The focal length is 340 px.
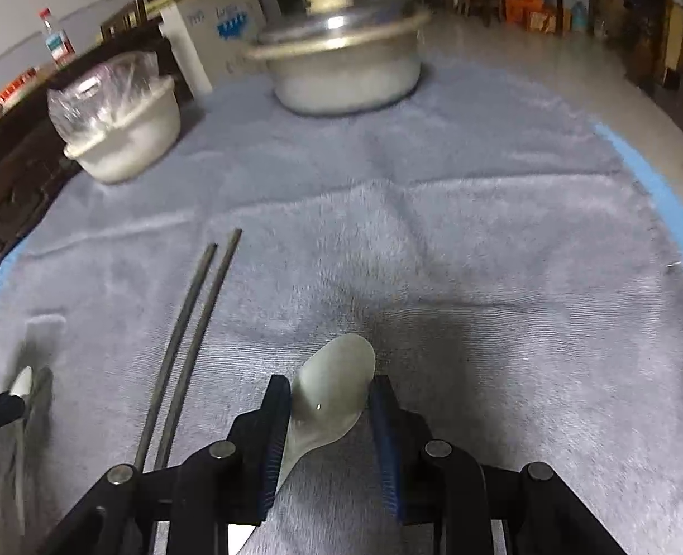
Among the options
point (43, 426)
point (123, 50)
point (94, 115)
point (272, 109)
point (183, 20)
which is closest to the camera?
point (43, 426)

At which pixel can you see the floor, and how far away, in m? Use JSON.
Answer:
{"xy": [541, 58], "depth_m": 1.918}

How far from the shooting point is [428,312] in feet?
0.607

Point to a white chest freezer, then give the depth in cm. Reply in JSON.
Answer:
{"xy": [214, 29], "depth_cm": 136.5}

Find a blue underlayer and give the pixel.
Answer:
(666, 192)

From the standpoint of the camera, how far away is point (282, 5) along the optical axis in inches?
83.02

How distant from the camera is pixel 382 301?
195 millimetres

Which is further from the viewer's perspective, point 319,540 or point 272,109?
point 272,109

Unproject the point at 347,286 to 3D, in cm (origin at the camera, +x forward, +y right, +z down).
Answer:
(20.6, 0.3, 0.6)

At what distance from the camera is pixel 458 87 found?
0.353 metres

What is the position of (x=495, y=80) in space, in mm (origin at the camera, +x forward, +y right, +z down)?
(359, 201, -257)

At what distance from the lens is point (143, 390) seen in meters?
0.186

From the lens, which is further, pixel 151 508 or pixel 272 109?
pixel 272 109

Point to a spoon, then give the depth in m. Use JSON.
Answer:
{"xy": [336, 376], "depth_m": 0.117}

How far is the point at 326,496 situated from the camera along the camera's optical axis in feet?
0.446

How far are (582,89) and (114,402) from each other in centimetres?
256.2

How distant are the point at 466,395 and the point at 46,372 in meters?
0.329

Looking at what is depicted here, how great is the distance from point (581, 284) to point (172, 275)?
0.288 m

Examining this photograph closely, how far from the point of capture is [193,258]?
0.821 ft

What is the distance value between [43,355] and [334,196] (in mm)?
305

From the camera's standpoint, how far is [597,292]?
16.9cm
